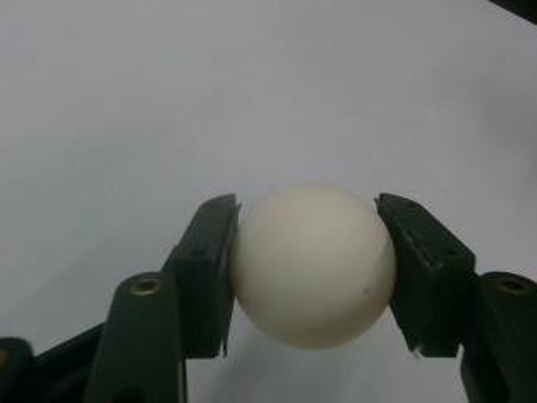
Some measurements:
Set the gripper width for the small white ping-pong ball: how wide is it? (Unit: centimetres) 3.4
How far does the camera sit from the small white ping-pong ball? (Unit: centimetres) 6.8
